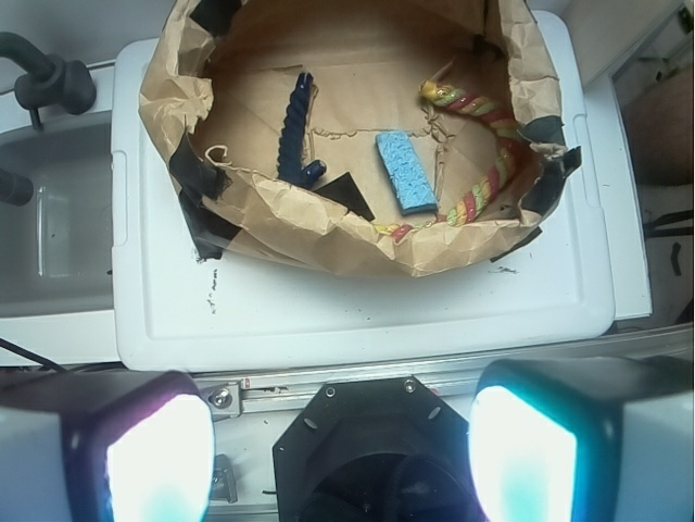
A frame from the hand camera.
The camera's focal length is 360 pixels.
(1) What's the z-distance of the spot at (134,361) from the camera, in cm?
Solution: 28.9 cm
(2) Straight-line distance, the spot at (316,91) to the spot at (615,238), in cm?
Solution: 27.9 cm
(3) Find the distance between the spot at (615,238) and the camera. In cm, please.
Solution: 28.5 cm
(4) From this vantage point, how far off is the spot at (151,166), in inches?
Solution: 11.8 in
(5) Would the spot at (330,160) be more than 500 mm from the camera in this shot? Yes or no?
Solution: No
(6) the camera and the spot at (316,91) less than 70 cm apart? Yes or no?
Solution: Yes
